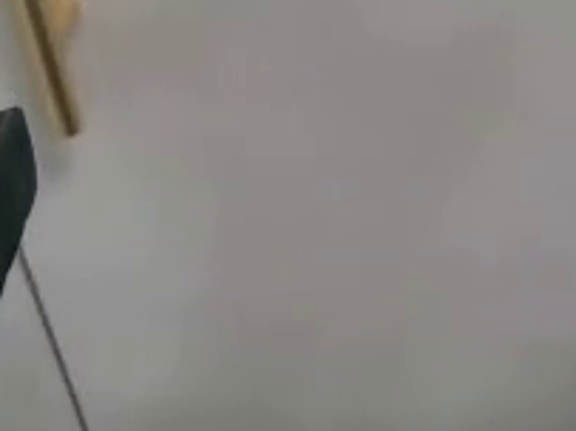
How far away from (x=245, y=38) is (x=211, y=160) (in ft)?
0.18

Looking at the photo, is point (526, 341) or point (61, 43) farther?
point (526, 341)

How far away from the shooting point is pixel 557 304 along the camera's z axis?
0.37 metres

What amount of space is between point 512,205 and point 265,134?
94 mm

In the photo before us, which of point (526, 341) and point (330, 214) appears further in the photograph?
point (526, 341)

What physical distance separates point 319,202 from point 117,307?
103 millimetres

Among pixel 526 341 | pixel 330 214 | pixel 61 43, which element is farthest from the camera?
pixel 526 341

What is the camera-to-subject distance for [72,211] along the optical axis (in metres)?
0.34

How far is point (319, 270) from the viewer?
0.36 m

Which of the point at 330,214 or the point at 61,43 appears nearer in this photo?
the point at 61,43

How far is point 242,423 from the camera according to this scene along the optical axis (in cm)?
44.5

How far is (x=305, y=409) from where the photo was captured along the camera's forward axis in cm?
43.3

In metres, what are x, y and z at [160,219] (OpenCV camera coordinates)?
(-0.046, 0.001, 0.337)

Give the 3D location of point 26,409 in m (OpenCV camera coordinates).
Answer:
(-0.123, 0.091, 0.440)

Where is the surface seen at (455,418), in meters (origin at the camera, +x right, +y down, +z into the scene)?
(0.079, 0.095, 0.436)

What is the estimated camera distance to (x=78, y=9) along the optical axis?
0.883ft

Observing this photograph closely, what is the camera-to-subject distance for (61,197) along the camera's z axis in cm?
33.0

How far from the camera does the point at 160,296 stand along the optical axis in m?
0.37

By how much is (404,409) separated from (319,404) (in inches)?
1.58

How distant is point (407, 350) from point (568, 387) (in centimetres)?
8.1

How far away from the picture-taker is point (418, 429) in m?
0.45

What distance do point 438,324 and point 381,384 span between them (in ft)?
0.17

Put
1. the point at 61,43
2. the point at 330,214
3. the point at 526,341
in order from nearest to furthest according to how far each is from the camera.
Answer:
the point at 61,43 < the point at 330,214 < the point at 526,341
